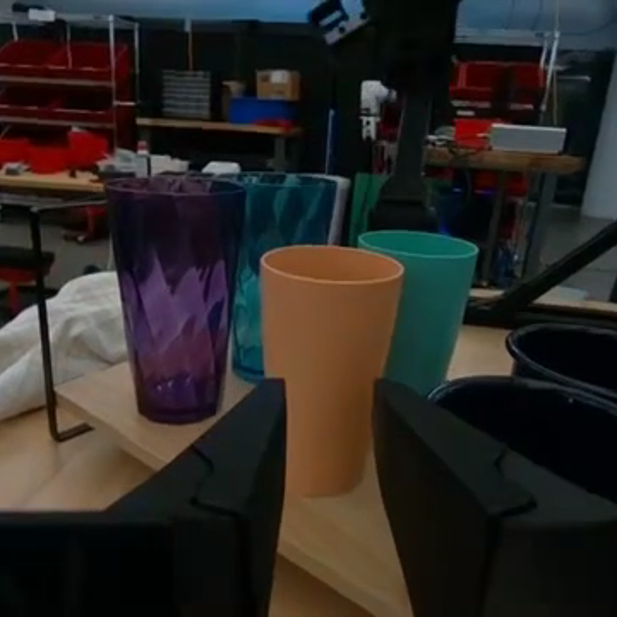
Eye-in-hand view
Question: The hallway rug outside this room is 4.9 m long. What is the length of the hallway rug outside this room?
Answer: The hallway rug is 4.9 m long.

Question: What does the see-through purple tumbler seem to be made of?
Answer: Clear tinted plastic

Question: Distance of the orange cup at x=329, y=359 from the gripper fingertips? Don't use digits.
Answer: Seventeen centimetres

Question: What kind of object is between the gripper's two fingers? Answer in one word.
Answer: Cup

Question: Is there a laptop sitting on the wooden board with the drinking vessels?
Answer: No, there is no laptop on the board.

